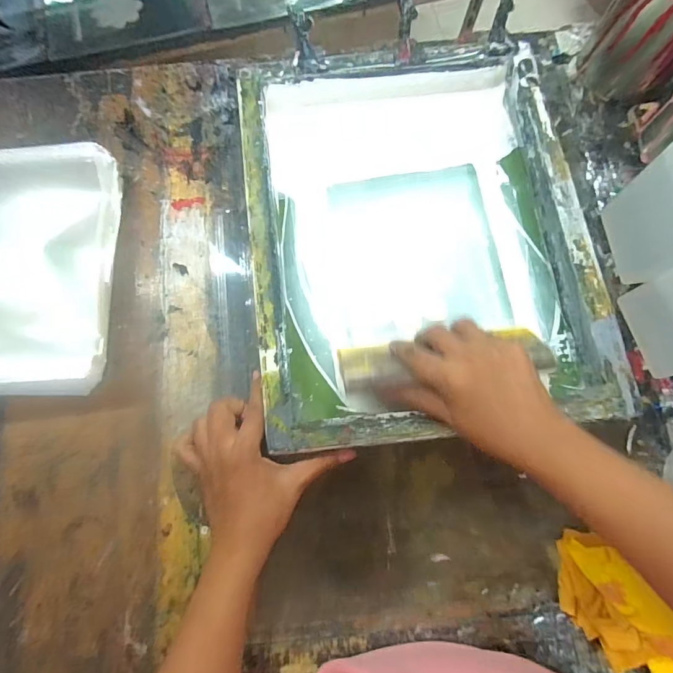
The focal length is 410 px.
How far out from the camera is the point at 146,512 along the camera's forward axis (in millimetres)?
404

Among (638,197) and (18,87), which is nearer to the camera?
(638,197)

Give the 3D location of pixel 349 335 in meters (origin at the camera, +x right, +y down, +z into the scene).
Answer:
(0.014, -0.001, 0.449)

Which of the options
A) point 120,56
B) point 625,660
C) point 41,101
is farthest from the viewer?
point 120,56

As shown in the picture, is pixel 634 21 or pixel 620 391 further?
pixel 634 21

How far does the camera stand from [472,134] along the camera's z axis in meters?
0.50

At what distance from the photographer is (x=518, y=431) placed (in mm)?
324

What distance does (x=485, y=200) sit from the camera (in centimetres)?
48.7

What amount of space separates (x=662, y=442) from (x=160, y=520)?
1.665 ft

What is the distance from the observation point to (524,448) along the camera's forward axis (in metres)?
0.32

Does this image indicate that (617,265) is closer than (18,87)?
Yes

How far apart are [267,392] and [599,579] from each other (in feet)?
1.13

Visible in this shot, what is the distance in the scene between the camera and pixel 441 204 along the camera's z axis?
1.590 ft

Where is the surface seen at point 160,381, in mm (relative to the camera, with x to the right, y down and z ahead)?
(-188, 48, 436)

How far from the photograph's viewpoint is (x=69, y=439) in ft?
1.40

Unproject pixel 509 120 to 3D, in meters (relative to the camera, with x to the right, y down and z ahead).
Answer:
(0.212, -0.265, 0.506)

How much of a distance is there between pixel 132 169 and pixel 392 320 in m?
0.37

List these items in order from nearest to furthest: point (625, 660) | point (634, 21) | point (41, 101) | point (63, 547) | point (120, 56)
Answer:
1. point (625, 660)
2. point (63, 547)
3. point (634, 21)
4. point (41, 101)
5. point (120, 56)

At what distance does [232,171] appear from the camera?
1.663ft

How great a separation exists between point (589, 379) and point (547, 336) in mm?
59

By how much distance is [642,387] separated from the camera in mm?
433

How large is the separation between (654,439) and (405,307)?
0.28m

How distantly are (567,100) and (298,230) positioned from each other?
380mm
